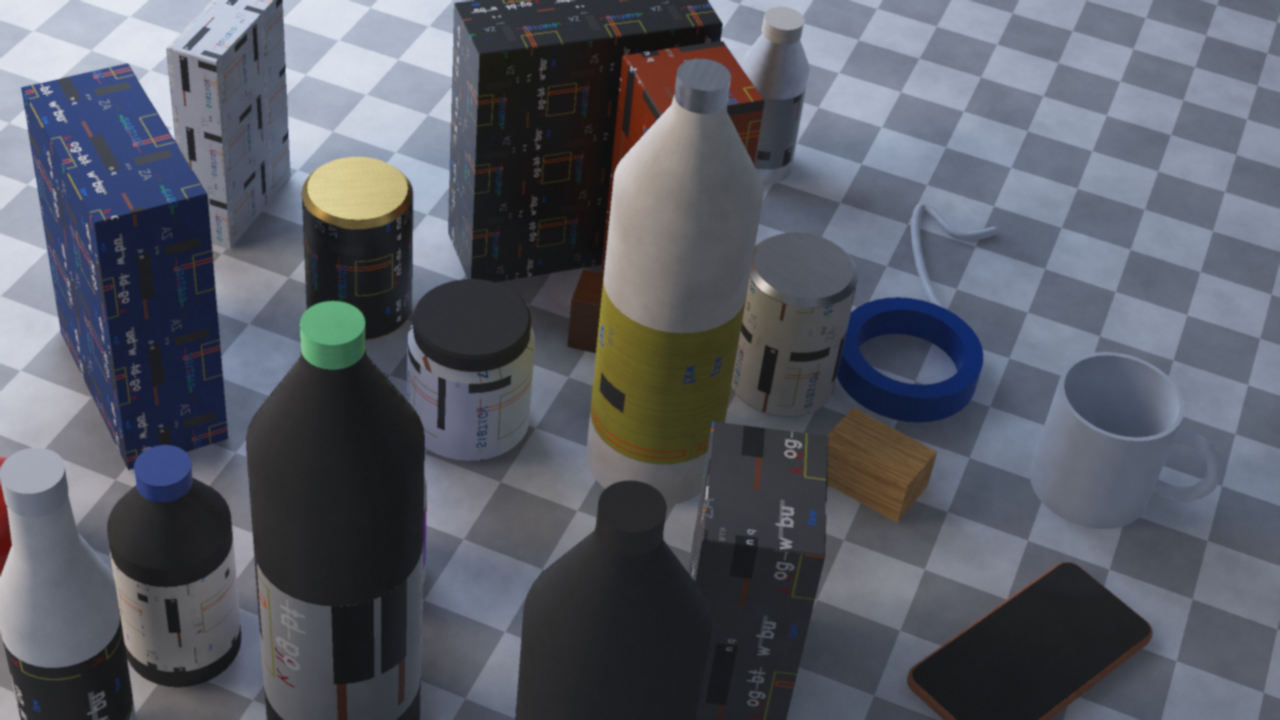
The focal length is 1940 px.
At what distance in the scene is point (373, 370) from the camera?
93.1 cm

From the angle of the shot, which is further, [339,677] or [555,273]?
[555,273]

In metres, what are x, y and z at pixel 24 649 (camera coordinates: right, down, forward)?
(-0.312, 0.147, 0.982)

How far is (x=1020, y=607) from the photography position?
1.22 m

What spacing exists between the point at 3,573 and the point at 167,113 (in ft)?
2.01

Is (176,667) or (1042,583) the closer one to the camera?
(176,667)

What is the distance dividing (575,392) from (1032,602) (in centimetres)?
33.7

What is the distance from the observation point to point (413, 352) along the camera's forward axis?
1.23 meters

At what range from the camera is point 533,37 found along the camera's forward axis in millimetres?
1274

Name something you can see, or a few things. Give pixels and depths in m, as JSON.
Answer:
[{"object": "box", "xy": [129, 259], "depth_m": 1.128}]

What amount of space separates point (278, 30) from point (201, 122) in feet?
0.30

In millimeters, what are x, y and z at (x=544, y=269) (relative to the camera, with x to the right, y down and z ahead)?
(-69, -66, 1409)

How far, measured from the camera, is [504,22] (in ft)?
4.21

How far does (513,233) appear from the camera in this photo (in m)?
1.37

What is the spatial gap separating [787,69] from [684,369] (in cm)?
35.8

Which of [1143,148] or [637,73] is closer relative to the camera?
[637,73]

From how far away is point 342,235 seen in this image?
4.183 ft

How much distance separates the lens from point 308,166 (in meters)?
1.48
